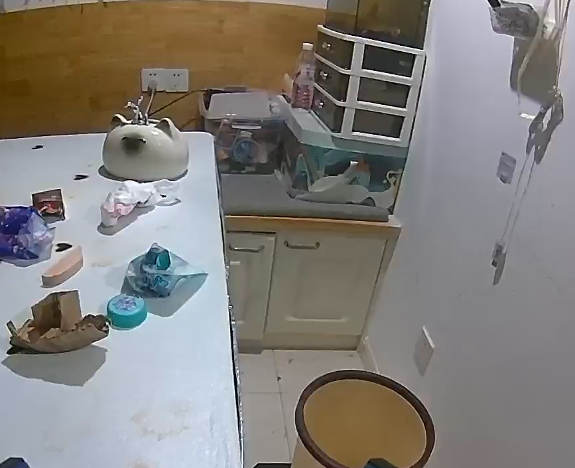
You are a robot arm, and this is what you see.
- At what distance from the camera does the cat-shaped ceramic pot appear? Use a full sentence.
- Measured from the camera, the cat-shaped ceramic pot is 91.7 centimetres away.
- Locate a teal lid with one point.
- (126, 310)
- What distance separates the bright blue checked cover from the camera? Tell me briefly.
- I don't see a bright blue checked cover.
- Find a teal wrapper and give the pixel.
- (161, 272)
- Can you tell how far the spot at pixel (439, 446) is from the camera? Use a full sentence.
- Seen from the camera, the spot at pixel (439, 446) lies at a depth of 110.2 centimetres.
